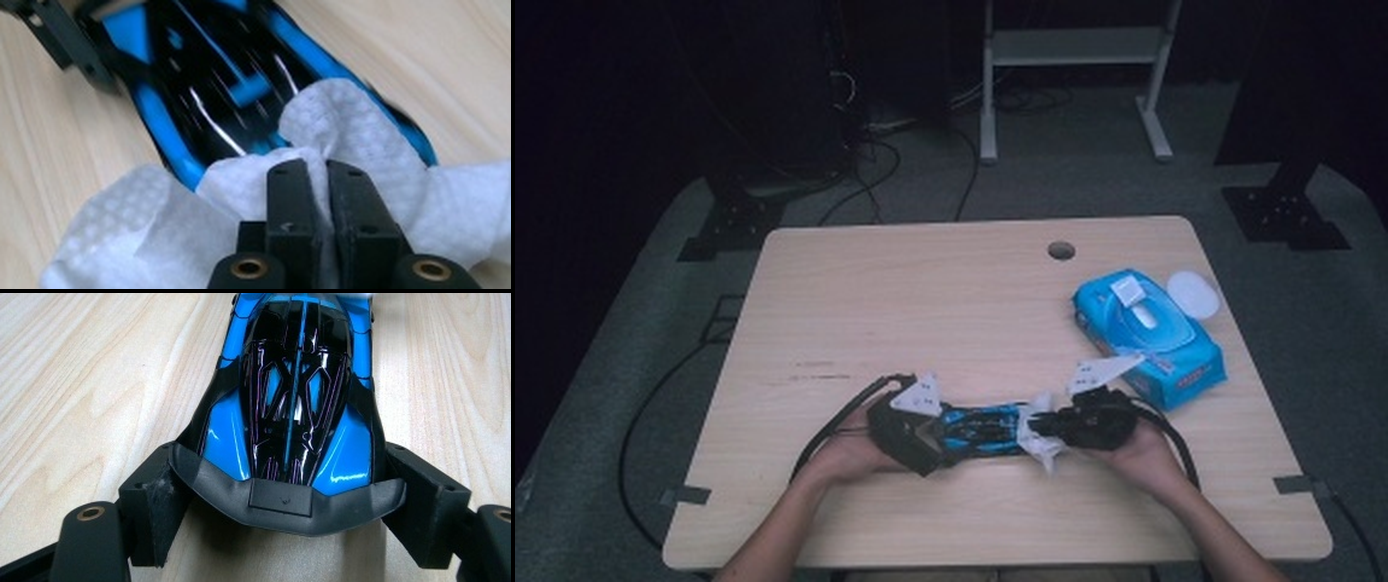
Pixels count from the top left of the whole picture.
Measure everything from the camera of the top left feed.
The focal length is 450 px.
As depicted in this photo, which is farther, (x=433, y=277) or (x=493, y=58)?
(x=493, y=58)

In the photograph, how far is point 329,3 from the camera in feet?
0.641

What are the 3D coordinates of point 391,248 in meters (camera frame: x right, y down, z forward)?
(0.022, 0.017, 0.071)

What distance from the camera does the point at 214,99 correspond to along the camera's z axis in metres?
0.151

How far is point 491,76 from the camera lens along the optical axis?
0.156m

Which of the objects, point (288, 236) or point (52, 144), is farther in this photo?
point (52, 144)

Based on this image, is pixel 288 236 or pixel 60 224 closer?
pixel 288 236

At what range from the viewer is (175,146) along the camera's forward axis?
5.31 inches

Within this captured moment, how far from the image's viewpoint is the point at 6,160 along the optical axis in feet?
0.581

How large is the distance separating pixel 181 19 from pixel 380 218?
0.118 m

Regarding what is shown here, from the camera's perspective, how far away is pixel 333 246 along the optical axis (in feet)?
0.284

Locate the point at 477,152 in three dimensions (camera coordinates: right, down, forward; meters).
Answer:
(0.071, 0.003, 0.141)

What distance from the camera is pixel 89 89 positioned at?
19.2 centimetres

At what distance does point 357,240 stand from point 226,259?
22 millimetres

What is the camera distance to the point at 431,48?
16.9cm

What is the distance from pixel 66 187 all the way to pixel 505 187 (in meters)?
0.142

